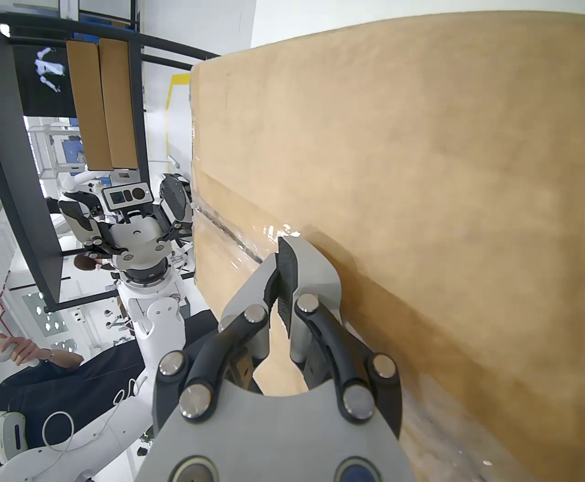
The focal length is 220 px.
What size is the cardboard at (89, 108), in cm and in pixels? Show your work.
Real span ≈ 29.1 cm
Edge pixels: (81, 41), (97, 170)
Apparent span = √((97 - 81)² + (170 - 41)²) = 130 px
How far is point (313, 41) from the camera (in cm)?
8.6
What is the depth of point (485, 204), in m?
0.069
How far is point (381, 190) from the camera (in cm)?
8.3
